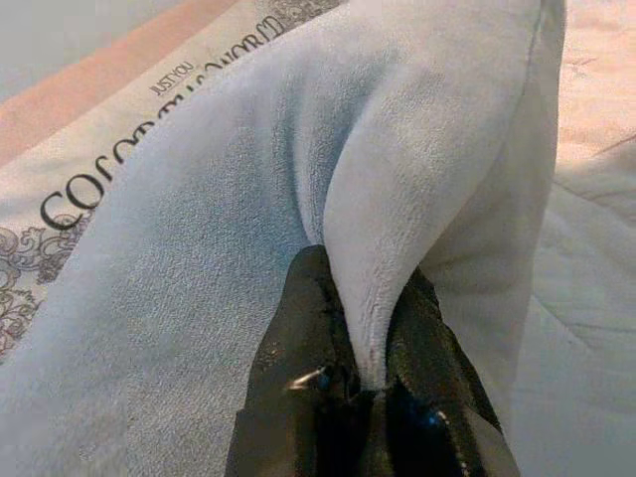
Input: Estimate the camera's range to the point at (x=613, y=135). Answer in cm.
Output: 35.0 cm
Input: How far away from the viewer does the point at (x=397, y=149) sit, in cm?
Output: 8.3 cm
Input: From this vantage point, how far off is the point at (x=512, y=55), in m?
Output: 0.107 m
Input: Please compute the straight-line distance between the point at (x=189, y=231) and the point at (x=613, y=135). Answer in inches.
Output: 15.2 in
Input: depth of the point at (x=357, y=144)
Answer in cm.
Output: 9.1 cm
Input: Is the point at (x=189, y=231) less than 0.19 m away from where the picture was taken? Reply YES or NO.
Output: YES
